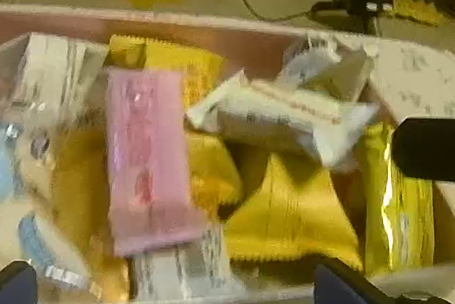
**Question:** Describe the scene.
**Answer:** An open box holds a jumble of small wrapped packets, mostly yellow, white and pink. Dark gripper parts show at the edges of the view, and a pale surface lies beyond the box.

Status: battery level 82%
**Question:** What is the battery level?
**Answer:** 82%

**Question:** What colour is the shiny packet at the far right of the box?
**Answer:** Yellow

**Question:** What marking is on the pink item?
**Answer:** Darker pink or red printing

**Question:** How wide do my fingers need to spread to hold the pink packet near (145, 170)? Reply in plain English.
**Answer:** To fit around the pink packet near (145, 170), the fingers should spread 1.4 inches.

